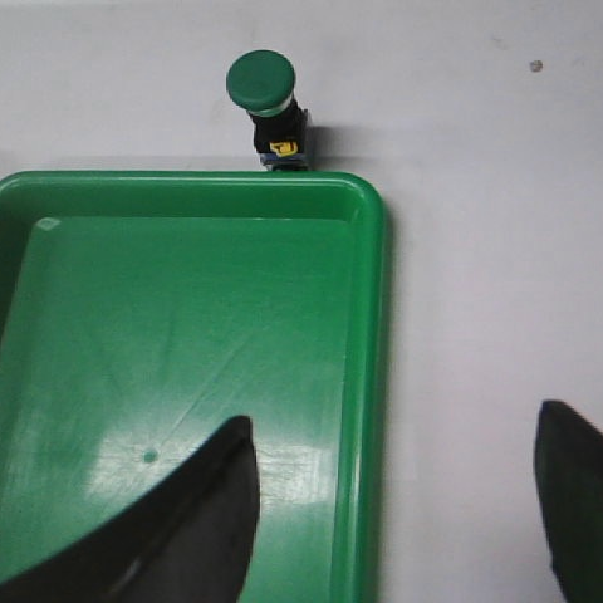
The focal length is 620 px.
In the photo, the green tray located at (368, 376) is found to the left of the gripper.
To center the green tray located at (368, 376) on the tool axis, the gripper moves 2 centimetres left and 9 centimetres down.
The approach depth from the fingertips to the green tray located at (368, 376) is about 19 centimetres.
